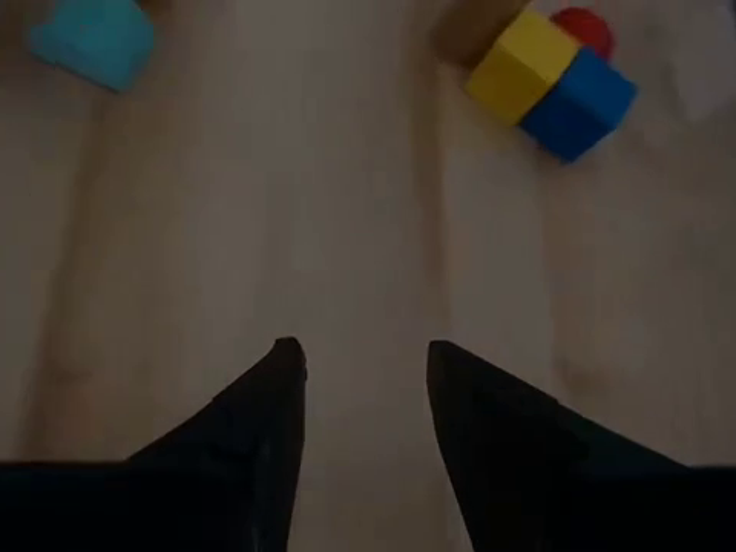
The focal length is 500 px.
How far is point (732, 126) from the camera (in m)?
0.265
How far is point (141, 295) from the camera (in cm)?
17.0
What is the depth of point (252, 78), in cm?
20.8
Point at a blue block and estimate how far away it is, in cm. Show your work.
Position in the image: (578, 112)
Edges: (555, 87), (609, 133)
Size in pixels = √((609 - 555)² + (133 - 87)²) = 71 px
Physical size ≈ 3.0 cm
Depth = focal length × physical size / size in pixels = 500 × 3.0 / 71 = 21.1 cm
